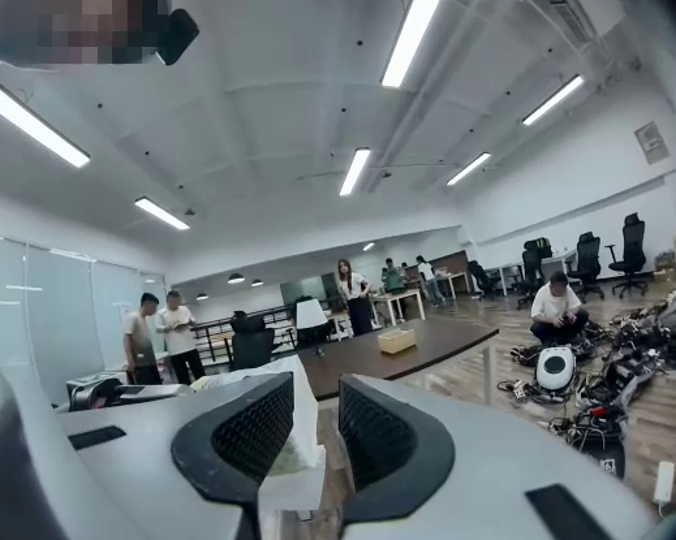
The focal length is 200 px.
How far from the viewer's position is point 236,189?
3.675 metres

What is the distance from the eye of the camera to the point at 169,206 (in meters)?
2.969

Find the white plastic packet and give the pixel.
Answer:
(300, 427)

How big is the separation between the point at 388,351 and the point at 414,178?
4932mm

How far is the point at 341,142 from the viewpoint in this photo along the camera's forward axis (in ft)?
10.511

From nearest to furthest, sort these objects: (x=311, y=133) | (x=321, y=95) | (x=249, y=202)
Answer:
1. (x=321, y=95)
2. (x=311, y=133)
3. (x=249, y=202)

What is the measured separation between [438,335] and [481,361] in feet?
4.605

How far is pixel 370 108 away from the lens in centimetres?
254.6

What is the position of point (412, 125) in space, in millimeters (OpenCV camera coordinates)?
(1281, -2385, 2821)

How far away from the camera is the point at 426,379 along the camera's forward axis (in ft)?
4.815

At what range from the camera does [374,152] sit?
3.644 meters

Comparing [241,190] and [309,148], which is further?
[241,190]

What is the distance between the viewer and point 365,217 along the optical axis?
479.7 centimetres

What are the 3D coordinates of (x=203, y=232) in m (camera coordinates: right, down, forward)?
(-3.090, -0.919, 3.916)

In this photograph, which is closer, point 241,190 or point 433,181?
point 241,190

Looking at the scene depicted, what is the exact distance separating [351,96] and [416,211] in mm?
3502

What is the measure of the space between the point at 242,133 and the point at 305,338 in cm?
335.9

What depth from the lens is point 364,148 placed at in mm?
2350
